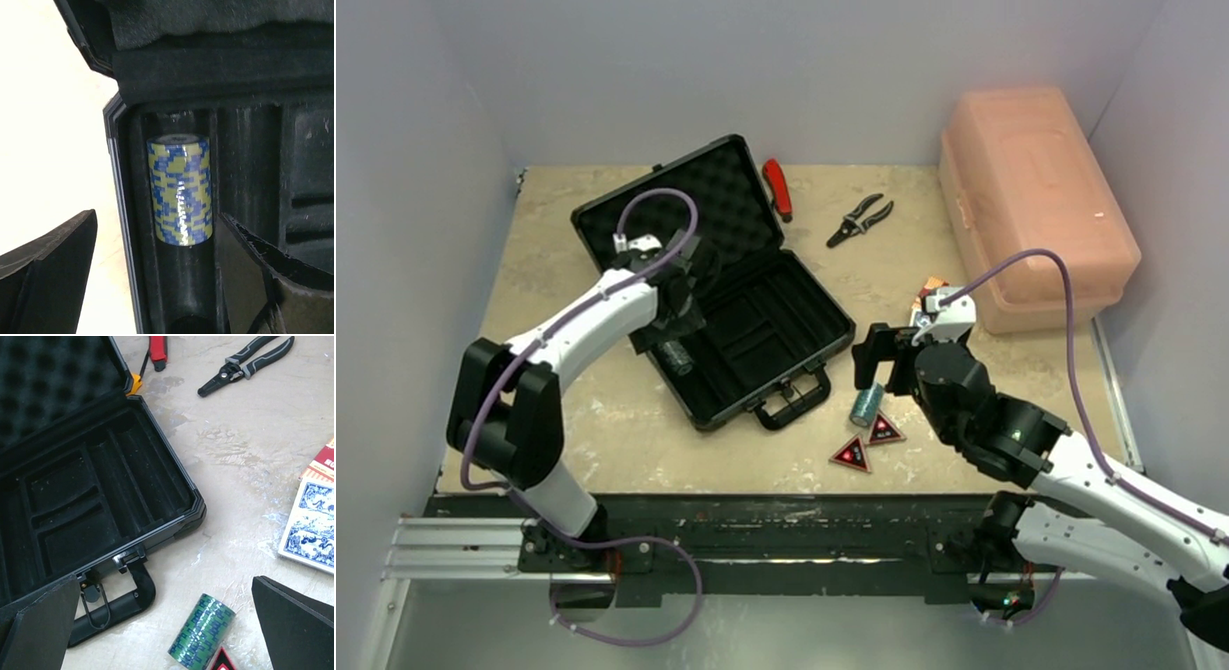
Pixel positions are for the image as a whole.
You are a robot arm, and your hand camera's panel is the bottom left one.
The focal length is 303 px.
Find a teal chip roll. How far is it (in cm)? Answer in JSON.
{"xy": [202, 631], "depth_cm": 28.7}
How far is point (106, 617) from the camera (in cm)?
32.9
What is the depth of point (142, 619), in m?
0.340
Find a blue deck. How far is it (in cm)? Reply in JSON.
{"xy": [323, 524], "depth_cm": 31.2}
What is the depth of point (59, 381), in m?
0.426
